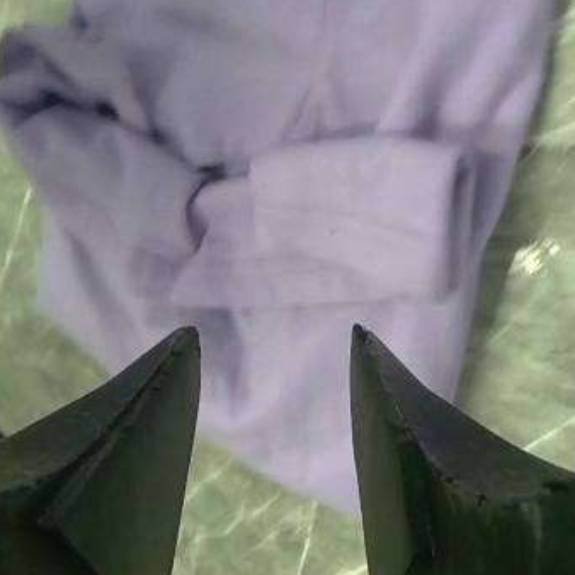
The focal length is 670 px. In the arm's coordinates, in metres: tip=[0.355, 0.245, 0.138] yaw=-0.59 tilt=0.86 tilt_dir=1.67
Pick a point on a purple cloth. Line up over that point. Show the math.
Purple cloth: pixel (310, 34)
Going straight down, the gripper lands at: (426, 272)
Error right in the image ≈ -0.069 m
Error up in the image ≈ 0.075 m
Image right, in the arm's axes = (cos(yaw), sin(yaw)) = (cos(-0.59), sin(-0.59)) = (0.831, -0.556)
Image up, in the arm's axes = (-sin(yaw), cos(yaw)) = (0.556, 0.831)
Move = error right * image right + error up * image up = -0.069 * (0.831, -0.556) + 0.075 * (0.556, 0.831) = (-0.016, 0.101) m
New position = tip + move = (0.355, 0.245) + (-0.016, 0.101) = (0.339, 0.346) m
Length of the move = sqrt((-0.016)^2 + 0.101^2) = 0.102 m
Lined up before moving (within 0.02 m)? 0.102 >= 0.02, so no
